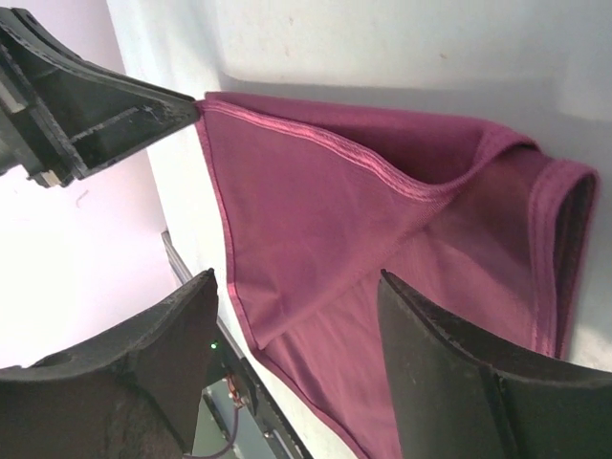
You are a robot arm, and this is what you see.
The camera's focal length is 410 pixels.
Tell me the distance from the camera to point (408, 249). Use cm.
Point (408, 249) sits about 16.8cm away.
So how far away from us is point (605, 142) in this picture, in cm?
Depth: 9.7cm.
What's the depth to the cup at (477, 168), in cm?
I can't see the cup here.
Can the camera see the cloth right now?
yes
